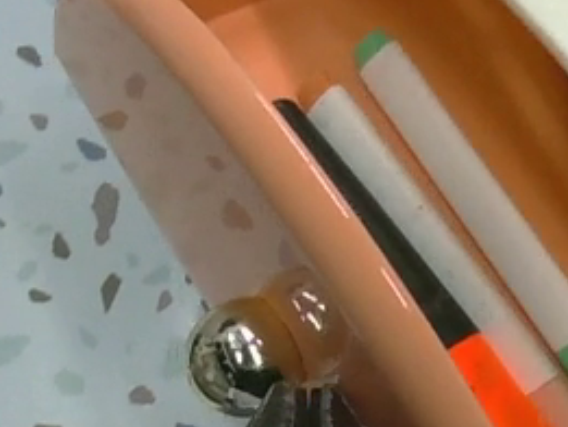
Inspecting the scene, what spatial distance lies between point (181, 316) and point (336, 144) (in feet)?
0.663

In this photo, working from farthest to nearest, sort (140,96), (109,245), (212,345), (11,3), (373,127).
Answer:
(11,3)
(109,245)
(373,127)
(140,96)
(212,345)

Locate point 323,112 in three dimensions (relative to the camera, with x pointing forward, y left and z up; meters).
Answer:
(0.200, -0.009, 0.023)

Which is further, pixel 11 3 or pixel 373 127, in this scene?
pixel 11 3

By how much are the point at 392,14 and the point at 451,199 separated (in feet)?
0.160

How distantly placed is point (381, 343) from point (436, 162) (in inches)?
2.85

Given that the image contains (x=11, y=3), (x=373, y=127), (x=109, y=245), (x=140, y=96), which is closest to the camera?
(x=140, y=96)

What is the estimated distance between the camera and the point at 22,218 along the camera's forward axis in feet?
1.301

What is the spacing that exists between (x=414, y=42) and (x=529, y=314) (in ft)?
0.230

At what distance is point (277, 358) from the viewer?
0.151m

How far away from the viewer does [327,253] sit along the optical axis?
13.6 centimetres

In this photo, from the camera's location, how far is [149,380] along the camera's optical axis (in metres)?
0.367

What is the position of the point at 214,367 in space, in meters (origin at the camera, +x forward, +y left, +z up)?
(0.154, 0.013, -0.028)

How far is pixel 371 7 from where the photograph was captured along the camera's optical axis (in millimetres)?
212

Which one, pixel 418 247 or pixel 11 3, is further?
pixel 11 3

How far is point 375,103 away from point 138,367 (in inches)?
8.09

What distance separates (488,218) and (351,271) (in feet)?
0.211

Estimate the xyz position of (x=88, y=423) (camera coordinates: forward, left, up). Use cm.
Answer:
(35.7, 8.3, -8.9)

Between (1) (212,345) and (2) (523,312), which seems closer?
(1) (212,345)

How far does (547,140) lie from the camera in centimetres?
19.4

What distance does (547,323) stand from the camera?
0.181 metres

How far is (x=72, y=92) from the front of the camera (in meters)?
0.428

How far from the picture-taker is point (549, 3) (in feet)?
0.482
